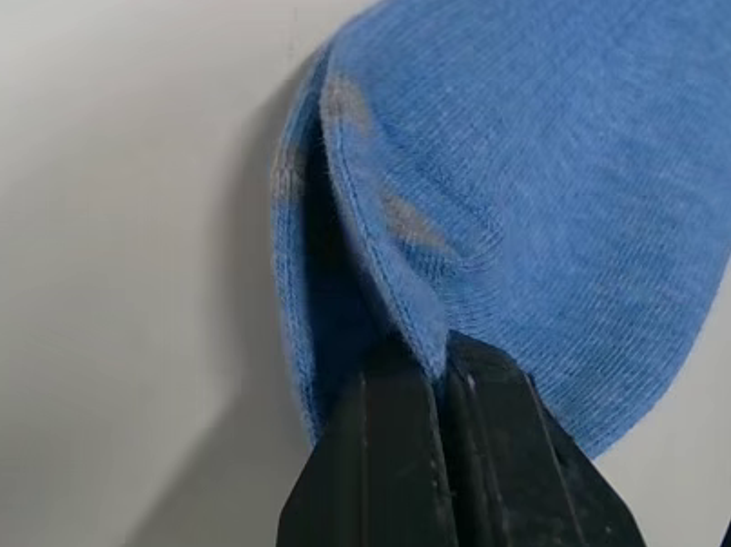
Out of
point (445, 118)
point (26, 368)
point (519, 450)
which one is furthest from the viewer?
point (445, 118)

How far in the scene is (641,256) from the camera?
0.133 meters

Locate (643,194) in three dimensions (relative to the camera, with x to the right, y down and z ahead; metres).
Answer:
(0.054, -0.015, 0.140)

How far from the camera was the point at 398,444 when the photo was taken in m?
0.067

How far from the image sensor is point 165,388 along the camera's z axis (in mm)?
99

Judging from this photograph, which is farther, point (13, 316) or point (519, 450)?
point (13, 316)

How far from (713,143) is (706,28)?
0.032 metres

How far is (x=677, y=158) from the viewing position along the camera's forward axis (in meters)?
0.149

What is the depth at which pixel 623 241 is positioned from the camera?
133mm

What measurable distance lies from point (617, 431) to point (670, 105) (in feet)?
0.247

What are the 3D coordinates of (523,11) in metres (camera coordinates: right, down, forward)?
(0.031, -0.051, 0.139)

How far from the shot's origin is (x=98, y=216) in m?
0.103

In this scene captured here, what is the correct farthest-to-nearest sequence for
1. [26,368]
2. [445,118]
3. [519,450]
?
[445,118] > [26,368] > [519,450]

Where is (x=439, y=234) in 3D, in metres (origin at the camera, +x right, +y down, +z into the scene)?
(0.011, -0.006, 0.109)

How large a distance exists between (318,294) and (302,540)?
0.134ft

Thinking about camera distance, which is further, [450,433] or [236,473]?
[236,473]

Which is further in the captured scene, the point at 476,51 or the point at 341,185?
the point at 476,51

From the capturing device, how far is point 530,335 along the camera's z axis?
4.62 inches

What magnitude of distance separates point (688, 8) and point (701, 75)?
0.018m

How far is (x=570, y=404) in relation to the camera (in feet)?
0.382

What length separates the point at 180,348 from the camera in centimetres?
10.2

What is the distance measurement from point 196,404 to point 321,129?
0.043 metres

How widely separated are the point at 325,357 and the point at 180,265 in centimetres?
2.7
